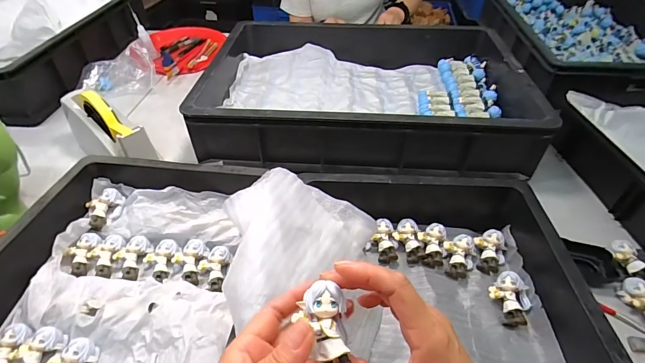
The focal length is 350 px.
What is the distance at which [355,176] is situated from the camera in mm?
477

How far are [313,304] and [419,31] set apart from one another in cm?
72.4

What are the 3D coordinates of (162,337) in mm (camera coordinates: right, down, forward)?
(-161, 158, 357)

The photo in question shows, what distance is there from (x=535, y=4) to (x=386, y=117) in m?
0.739

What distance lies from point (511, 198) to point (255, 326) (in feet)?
1.220

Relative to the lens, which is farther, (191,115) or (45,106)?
(45,106)

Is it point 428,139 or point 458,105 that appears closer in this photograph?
point 428,139

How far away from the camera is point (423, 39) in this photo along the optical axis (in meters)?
0.788

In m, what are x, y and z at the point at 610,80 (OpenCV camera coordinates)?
(0.511, -0.180, 0.629)

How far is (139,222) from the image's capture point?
0.474 meters

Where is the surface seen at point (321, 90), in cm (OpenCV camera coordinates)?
(-0.2, -18.8, 72.9)

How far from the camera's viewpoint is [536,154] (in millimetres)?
545

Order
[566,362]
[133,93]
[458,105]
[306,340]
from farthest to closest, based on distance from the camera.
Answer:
[133,93]
[458,105]
[566,362]
[306,340]

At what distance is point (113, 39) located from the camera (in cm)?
89.6

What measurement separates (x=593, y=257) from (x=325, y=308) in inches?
16.36

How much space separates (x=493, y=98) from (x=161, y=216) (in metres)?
0.604

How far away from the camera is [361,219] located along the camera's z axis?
42.7 cm

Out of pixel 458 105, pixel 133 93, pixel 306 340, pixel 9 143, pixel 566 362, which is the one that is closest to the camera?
pixel 306 340

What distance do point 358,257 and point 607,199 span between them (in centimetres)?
40.2

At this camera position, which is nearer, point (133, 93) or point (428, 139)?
point (428, 139)

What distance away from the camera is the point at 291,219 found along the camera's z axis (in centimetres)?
35.8

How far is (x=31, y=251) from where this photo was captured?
44.1 cm

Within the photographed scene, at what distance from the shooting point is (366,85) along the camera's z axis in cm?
75.1
